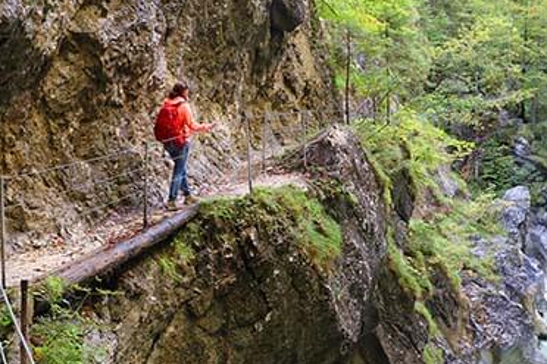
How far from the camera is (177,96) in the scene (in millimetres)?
8458

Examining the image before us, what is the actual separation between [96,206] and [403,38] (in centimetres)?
1067

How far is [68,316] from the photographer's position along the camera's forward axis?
5.76m

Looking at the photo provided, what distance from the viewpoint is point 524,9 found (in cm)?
2618

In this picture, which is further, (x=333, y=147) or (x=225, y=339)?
(x=333, y=147)

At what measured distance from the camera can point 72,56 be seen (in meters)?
8.80

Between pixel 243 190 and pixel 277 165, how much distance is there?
1278 mm

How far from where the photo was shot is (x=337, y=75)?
1663 centimetres

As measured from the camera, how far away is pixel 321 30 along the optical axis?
15.9 meters

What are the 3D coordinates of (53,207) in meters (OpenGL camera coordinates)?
(-2.61, -0.31, -8.53)

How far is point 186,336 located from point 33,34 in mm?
3706

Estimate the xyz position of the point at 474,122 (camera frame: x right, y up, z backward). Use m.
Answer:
(6.38, 1.88, -21.07)

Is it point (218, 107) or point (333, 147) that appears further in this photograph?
point (218, 107)

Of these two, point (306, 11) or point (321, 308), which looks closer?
point (321, 308)

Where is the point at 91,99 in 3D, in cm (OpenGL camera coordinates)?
(-232, 108, -917)

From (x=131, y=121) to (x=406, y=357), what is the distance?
234 inches

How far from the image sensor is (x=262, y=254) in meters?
7.65

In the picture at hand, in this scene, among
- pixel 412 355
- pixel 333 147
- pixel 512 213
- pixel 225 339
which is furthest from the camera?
pixel 512 213

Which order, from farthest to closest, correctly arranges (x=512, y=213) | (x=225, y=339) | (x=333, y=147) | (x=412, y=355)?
(x=512, y=213), (x=412, y=355), (x=333, y=147), (x=225, y=339)

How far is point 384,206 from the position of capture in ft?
35.7

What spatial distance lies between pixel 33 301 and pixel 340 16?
395 inches

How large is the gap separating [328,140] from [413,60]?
8578 mm

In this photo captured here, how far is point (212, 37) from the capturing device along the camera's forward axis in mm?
11576
